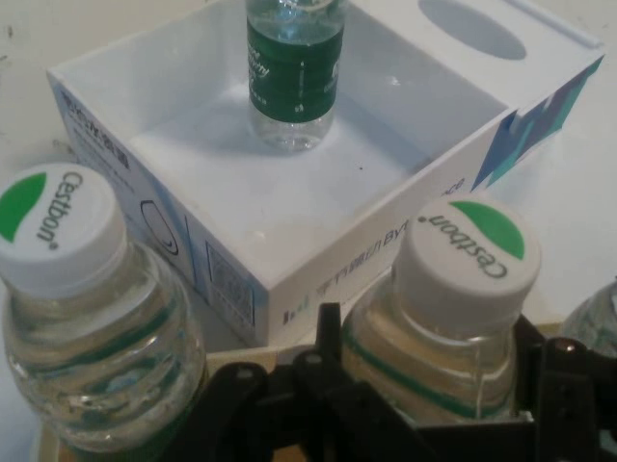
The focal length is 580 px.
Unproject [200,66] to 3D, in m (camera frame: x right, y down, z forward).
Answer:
(-0.078, -0.116, 0.416)

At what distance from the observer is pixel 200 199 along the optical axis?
386 mm

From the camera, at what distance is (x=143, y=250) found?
17.2cm

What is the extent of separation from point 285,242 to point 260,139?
8.8 centimetres

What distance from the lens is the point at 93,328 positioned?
0.506ft

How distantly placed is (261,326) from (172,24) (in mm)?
210

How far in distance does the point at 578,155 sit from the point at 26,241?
0.415 meters

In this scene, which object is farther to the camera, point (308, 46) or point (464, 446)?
point (308, 46)

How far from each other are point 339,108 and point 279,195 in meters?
0.100

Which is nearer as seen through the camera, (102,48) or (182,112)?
(102,48)

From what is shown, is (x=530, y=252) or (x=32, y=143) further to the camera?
(x=32, y=143)

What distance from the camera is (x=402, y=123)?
42.9cm

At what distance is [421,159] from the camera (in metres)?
0.424

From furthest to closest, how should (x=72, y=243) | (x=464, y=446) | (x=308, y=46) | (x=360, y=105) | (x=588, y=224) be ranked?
(x=360, y=105) > (x=588, y=224) > (x=308, y=46) > (x=72, y=243) > (x=464, y=446)

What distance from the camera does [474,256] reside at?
0.476ft

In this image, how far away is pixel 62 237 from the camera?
0.437ft

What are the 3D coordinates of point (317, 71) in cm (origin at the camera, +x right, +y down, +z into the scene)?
(0.5, -9.8, 36.0)

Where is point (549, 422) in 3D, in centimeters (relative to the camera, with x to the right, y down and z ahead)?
(4.3, 3.4, 10.5)

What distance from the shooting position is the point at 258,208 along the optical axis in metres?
0.385

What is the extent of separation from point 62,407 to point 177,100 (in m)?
0.291

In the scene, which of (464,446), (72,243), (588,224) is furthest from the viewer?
(588,224)

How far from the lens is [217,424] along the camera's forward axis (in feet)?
0.372

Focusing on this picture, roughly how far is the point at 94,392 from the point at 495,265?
0.381ft
